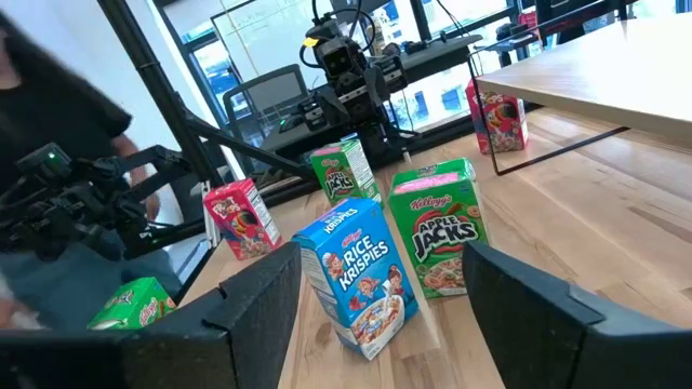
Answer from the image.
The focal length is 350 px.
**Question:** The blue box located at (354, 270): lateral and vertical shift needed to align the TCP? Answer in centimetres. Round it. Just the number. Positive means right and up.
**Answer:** [-1, -10]

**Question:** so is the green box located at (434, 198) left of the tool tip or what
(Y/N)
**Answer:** N

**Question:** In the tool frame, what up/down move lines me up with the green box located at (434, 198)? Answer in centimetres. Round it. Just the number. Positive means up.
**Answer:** -5

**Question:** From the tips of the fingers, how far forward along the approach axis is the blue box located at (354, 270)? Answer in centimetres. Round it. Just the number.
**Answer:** 15

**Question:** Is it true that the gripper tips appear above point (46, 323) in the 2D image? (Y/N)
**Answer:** Y

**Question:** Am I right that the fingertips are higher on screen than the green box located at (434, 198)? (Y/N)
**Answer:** N

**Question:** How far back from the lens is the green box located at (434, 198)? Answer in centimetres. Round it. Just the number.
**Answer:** 29

